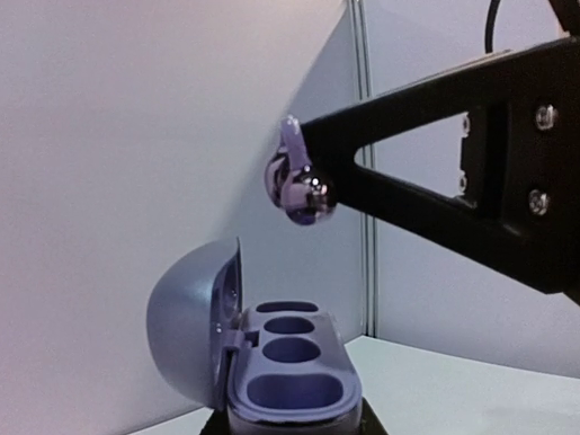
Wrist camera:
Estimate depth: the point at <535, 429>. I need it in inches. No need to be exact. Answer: Approximately 18 in
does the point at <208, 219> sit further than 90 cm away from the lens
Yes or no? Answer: No
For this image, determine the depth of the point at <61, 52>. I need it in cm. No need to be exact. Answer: Approximately 45 cm
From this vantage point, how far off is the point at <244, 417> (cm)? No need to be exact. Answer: Approximately 7 cm
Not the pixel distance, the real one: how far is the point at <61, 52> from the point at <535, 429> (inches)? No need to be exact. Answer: Approximately 36 in
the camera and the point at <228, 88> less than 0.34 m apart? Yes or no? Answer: No
